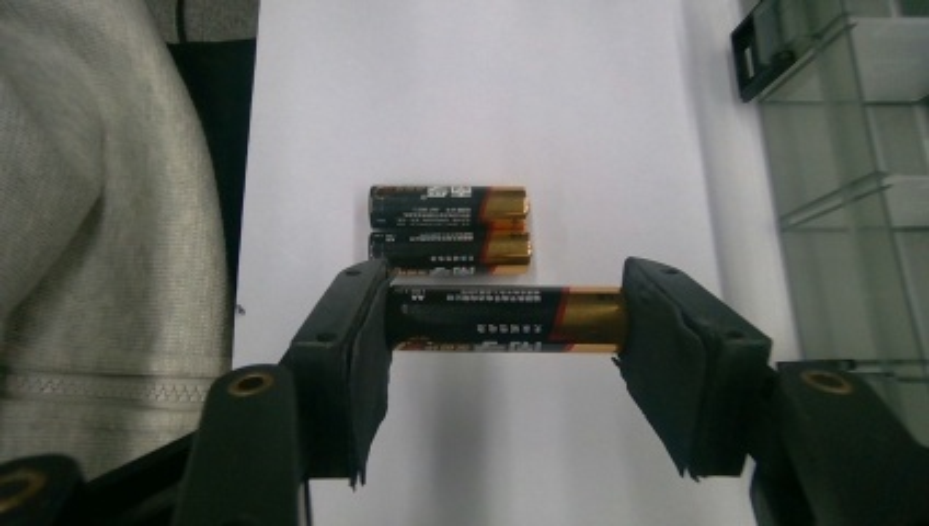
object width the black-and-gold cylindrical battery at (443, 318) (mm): 11
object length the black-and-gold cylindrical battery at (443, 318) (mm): 42
